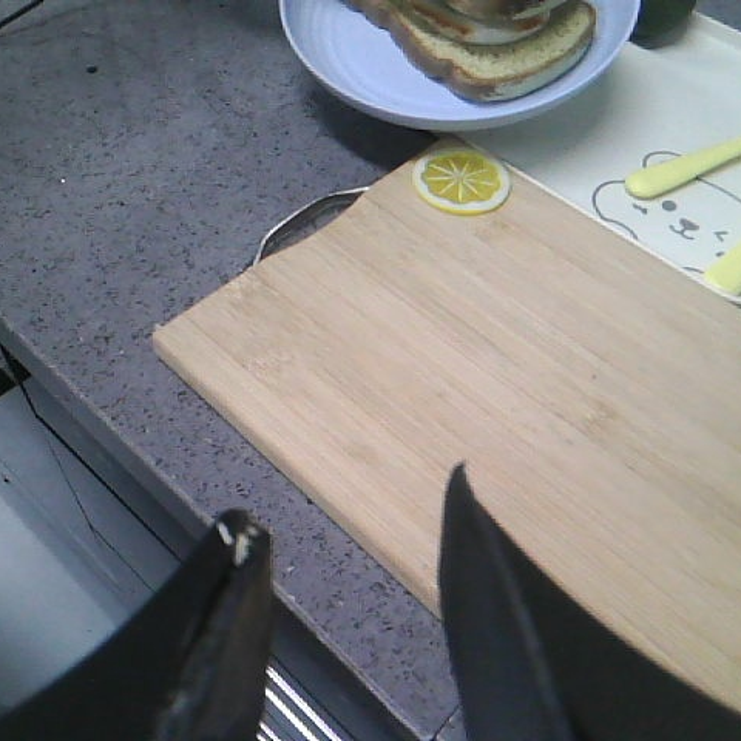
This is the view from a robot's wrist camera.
claw tip to the sandwich at column 493, row 50 distance	448 mm
